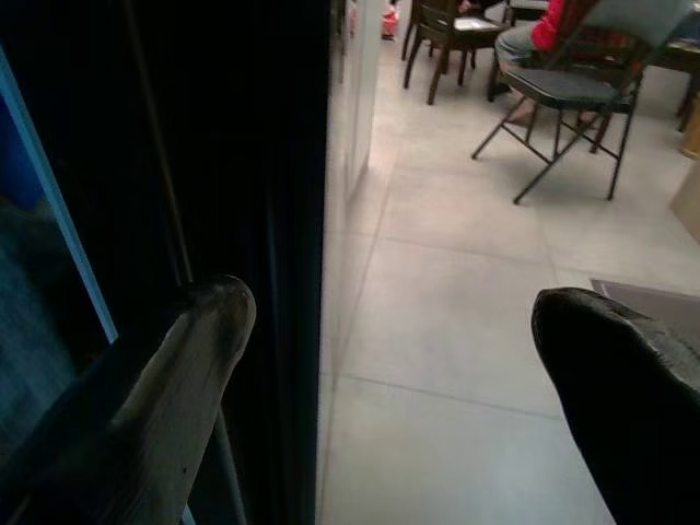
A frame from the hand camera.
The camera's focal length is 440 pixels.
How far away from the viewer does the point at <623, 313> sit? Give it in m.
around 0.078 m
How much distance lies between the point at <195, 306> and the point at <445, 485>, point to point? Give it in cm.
around 89.6 cm
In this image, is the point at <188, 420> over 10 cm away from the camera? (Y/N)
N
